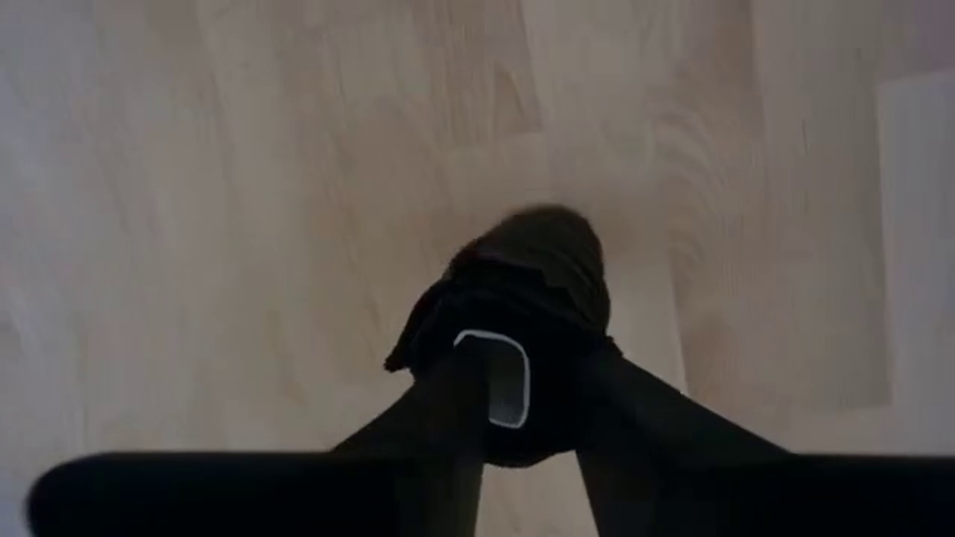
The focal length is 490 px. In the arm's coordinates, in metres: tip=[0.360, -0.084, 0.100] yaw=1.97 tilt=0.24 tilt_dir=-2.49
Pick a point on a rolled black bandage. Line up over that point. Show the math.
Rolled black bandage: at (525, 284)
Spot straight below the gripper: (525, 357)
Gap right in the image ≈ 0.000 m
Gap up in the image ≈ 0.016 m
Image right, in the arm's axes = (cos(yaw), sin(yaw)) = (cos(1.97), sin(1.97)) = (-0.389, 0.921)
Image up, in the arm's axes = (-sin(yaw), cos(yaw)) = (-0.921, -0.389)
Move = gap right × image right + gap up × image up = 0.000 × (-0.389, 0.921) + 0.016 × (-0.921, -0.389) = (-0.015, -0.006) m
New position = tip + move = (0.360, -0.084) + (-0.015, -0.006) = (0.345, -0.090) m
Distance to move = √((-0.015)² + (-0.006)²) = 0.016 m
Lined up before the move (within 0.02 m)? 0.016 < 0.02, so yes
